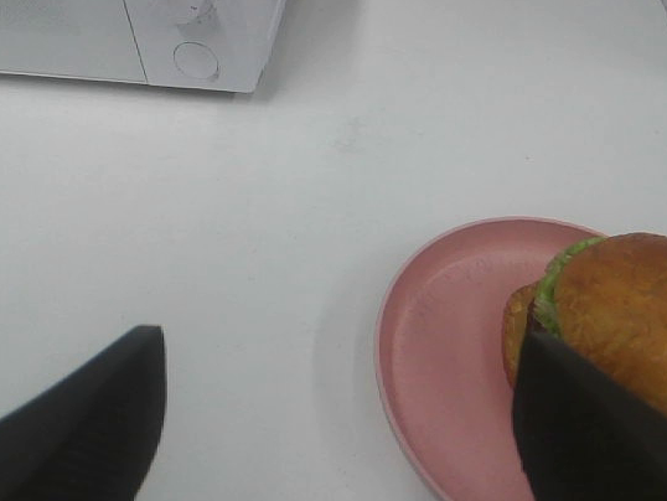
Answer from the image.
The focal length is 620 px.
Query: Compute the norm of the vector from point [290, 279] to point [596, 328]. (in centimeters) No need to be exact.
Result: 20 centimeters.
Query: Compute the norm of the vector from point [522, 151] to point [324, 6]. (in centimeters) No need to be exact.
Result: 27 centimeters.
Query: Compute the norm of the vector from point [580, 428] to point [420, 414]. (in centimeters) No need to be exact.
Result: 26 centimeters.
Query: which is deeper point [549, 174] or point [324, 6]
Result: Point [324, 6].
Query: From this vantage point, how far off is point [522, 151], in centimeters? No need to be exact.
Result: 49 centimeters.
